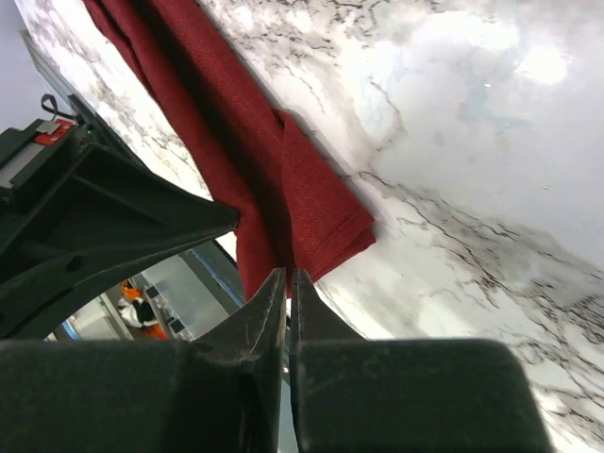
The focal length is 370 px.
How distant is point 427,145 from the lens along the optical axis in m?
0.138

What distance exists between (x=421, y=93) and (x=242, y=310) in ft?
0.313

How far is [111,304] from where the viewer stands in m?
2.183

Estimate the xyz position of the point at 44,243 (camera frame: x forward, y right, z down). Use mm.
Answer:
(155, -110, 7)

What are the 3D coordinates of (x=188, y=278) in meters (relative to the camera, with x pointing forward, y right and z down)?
(0.574, -0.180, 0.078)

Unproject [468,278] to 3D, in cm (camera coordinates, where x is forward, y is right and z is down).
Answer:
(15.5, 6.9, 2.1)

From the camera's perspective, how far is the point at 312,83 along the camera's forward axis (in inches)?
6.59

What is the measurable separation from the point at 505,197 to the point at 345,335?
8.1 centimetres

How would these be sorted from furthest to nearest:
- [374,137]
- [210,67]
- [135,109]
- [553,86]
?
[135,109], [210,67], [374,137], [553,86]

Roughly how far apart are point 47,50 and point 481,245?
679mm

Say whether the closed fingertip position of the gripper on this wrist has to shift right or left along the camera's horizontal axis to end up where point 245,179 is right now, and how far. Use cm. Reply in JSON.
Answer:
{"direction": "left", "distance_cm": 3.0}

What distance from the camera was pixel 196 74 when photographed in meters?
0.218

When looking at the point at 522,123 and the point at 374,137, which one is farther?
the point at 374,137

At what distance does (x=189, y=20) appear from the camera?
0.664ft

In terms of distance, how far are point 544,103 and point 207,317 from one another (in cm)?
59.2

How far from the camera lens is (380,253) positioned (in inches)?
7.51

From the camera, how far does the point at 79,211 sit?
0.173 meters

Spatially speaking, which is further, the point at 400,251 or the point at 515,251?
the point at 400,251

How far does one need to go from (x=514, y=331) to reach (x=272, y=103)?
6.20 inches

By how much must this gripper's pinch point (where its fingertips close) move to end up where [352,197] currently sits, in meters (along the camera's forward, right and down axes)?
(0.028, 0.029, -0.034)

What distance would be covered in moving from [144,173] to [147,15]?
0.112m

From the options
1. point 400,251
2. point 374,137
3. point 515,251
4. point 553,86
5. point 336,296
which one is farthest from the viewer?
point 336,296

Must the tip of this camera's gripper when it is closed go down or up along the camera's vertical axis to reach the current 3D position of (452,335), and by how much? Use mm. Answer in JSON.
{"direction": "down", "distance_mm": 33}

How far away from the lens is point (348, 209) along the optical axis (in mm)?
178

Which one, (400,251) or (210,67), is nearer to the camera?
(400,251)

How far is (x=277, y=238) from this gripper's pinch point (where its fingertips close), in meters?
0.078

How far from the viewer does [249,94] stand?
0.639ft
